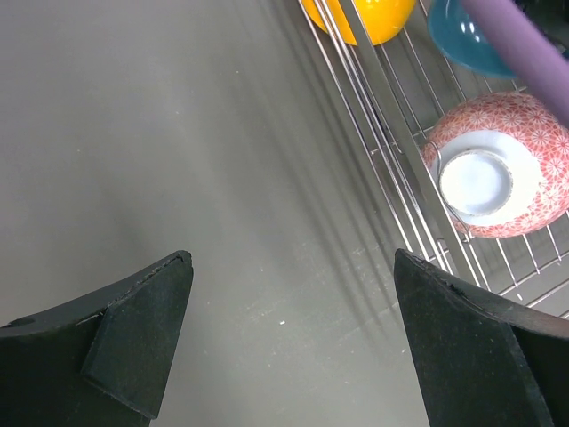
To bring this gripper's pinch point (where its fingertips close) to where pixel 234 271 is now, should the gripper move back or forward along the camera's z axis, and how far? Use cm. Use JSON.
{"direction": "forward", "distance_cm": 14.5}

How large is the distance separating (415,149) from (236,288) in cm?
17.8

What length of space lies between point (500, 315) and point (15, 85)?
1.137ft

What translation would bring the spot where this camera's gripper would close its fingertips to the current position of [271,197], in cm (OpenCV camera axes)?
(-1.6, -3.4, 15.6)

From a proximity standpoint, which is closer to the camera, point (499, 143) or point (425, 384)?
point (425, 384)

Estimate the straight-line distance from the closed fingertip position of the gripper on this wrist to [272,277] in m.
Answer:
0.156

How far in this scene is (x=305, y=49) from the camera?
322 mm

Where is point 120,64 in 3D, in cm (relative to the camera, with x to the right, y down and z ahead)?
(-14.0, -12.4, 28.6)

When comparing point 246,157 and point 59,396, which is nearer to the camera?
point 59,396

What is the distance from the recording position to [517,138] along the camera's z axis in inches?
8.90

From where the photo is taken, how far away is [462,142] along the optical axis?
24.3 cm

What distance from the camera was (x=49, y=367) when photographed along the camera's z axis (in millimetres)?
64

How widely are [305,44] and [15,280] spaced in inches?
12.24

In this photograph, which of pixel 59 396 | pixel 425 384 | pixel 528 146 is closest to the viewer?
pixel 59 396

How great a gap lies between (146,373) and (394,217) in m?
0.270

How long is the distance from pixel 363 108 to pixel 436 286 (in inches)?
9.71

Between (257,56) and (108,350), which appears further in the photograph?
(257,56)

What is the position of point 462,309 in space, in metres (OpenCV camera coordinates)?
(0.044, 0.024, 0.088)

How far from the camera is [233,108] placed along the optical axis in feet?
0.995

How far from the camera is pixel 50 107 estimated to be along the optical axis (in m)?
0.273

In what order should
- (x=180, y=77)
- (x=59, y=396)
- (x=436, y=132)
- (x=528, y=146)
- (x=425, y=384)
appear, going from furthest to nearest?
(x=180, y=77) → (x=436, y=132) → (x=528, y=146) → (x=425, y=384) → (x=59, y=396)

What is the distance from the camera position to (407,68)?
0.343 metres

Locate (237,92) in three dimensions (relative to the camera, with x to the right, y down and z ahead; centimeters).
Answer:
(-4.5, -10.7, 30.5)

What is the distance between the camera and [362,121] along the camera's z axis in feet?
1.078

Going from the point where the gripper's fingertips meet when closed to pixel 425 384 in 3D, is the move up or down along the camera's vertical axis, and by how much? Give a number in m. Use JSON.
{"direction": "down", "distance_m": 0.037}

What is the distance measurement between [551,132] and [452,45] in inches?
4.28

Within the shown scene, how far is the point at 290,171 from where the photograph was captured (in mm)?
310
